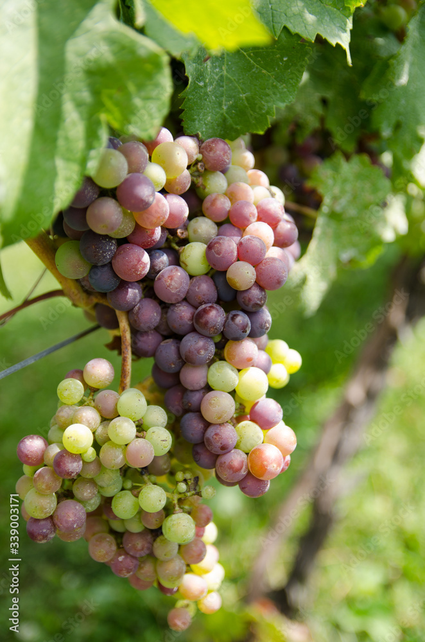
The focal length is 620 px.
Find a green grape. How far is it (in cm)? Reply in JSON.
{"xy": [111, 169], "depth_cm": 23.1}
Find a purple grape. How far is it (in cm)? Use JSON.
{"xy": [136, 192], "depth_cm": 23.6}
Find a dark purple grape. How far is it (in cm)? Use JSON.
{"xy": [97, 248], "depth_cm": 25.3}
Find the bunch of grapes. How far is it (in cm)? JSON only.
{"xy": [122, 491], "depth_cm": 27.7}
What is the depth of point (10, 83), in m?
0.205
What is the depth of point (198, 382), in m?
0.278
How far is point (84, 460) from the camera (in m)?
0.263
